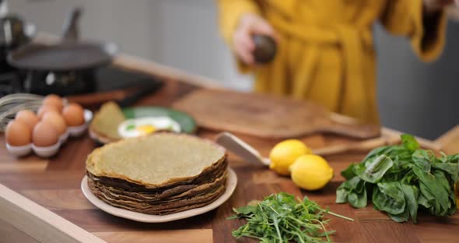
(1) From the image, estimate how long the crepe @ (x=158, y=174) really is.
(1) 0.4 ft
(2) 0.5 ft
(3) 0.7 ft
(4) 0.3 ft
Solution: 3
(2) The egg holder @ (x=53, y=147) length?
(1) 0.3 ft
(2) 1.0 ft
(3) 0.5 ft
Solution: 3
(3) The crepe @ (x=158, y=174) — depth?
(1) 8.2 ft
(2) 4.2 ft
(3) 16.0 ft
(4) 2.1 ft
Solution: 2
